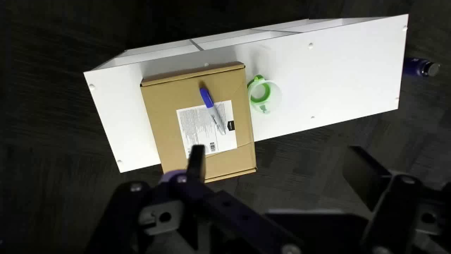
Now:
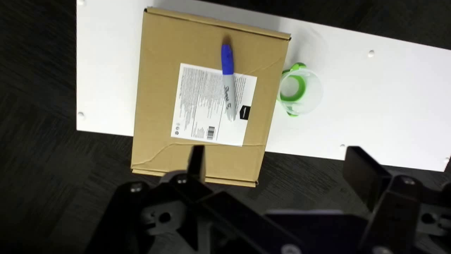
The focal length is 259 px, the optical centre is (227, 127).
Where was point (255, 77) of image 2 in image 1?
[229, 100]
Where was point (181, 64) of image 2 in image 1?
[177, 110]
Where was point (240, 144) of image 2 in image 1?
[235, 147]
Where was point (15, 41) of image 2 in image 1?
[33, 109]
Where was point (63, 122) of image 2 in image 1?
[94, 158]
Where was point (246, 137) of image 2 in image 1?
[238, 141]
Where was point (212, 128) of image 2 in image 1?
[213, 143]
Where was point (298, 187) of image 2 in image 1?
[302, 146]
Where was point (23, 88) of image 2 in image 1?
[53, 143]
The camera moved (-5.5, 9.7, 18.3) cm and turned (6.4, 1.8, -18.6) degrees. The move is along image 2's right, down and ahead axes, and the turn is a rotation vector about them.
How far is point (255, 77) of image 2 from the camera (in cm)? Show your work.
Same point in image 1: (229, 100)
Lens distortion: small
With the camera's turn undone = (229, 100) rotated by (-6.4, -1.8, 18.6) degrees = (225, 129)
Shift in y = 129 − 77 = 52 px
Pixels from centre = 129 − 127 = 2 px
Depth = (focal length × move down − pixels from centre × move ahead) ÷ shift = (259 × 9.7 − 2 × 18.3) ÷ 52 = (2512.3 − 36.6) ÷ 52 = 2475.7 ÷ 52 = 47.6 cm
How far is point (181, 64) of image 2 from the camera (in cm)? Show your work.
Same point in image 1: (177, 110)
Lens distortion: small
With the camera's turn undone = (177, 110) rotated by (-6.4, -1.8, 18.6) degrees = (172, 122)
Shift in y = 122 − 64 = 58 px
Pixels from centre = 122 − 127 = -5 px
Depth = (focal length × move down − pixels from centre × move ahead) ÷ shift = (259 × 9.7 − (-5) × 18.3) ÷ 58 = (2512.3 − (-91.5)) ÷ 58 = 2603.8 ÷ 58 = 44.9 cm
